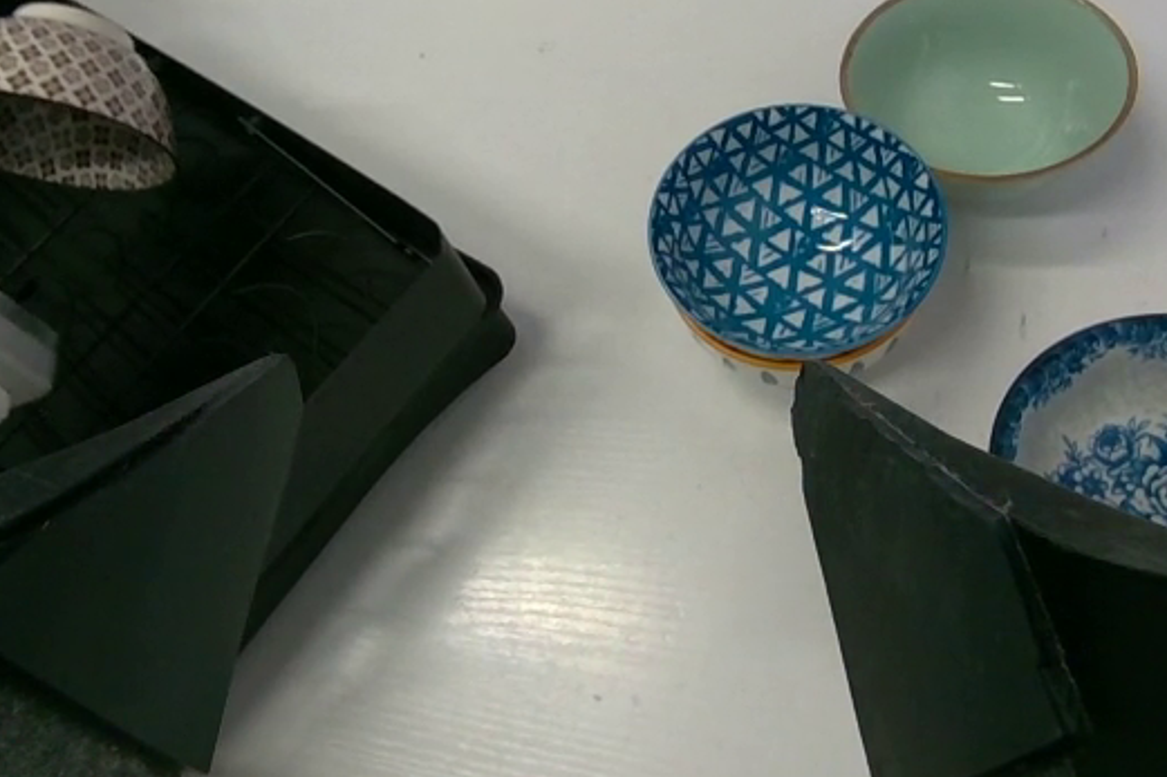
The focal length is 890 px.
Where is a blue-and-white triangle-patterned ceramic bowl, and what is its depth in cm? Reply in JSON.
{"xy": [794, 220], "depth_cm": 40.6}
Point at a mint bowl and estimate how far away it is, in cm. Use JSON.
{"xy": [1004, 77], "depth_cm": 41.7}
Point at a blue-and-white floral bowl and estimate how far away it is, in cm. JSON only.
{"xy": [1143, 413], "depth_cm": 31.5}
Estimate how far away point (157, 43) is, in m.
0.646
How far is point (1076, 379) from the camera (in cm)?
30.8
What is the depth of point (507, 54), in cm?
55.1
